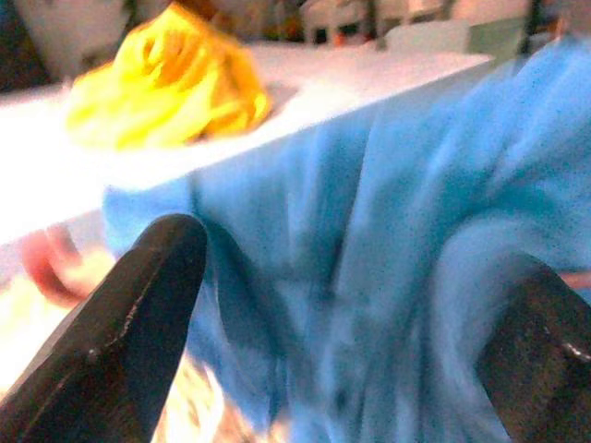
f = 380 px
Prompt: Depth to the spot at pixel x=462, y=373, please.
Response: 9.0 centimetres

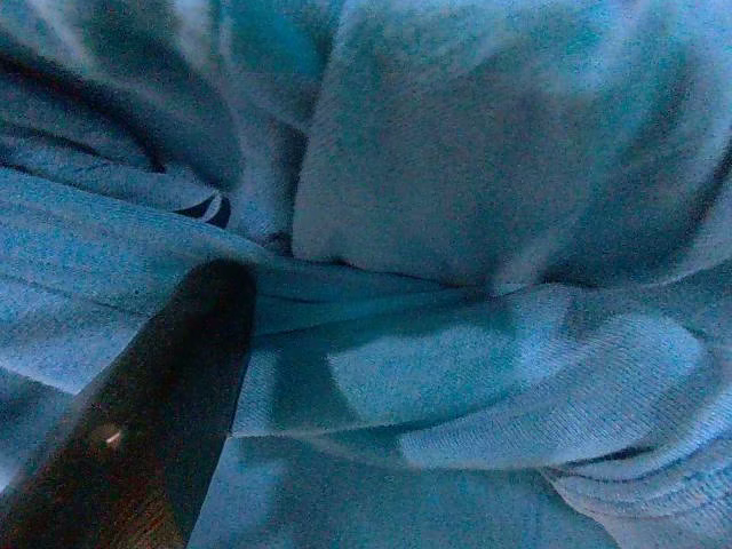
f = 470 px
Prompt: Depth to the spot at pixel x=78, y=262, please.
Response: 9.1 centimetres

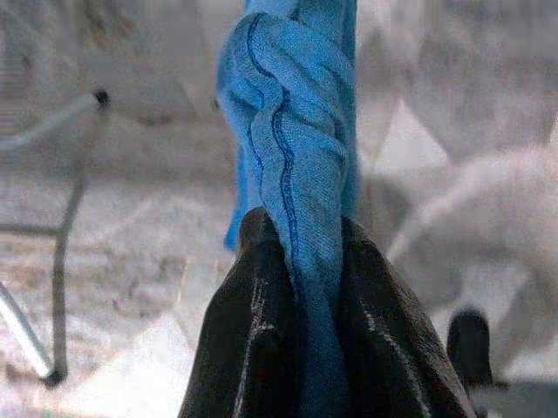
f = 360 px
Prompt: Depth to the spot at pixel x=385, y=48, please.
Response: 76.4 centimetres

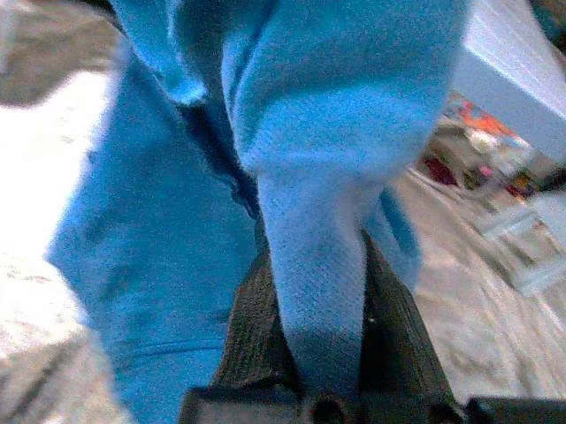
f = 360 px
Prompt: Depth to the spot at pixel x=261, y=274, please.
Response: 7.2 centimetres

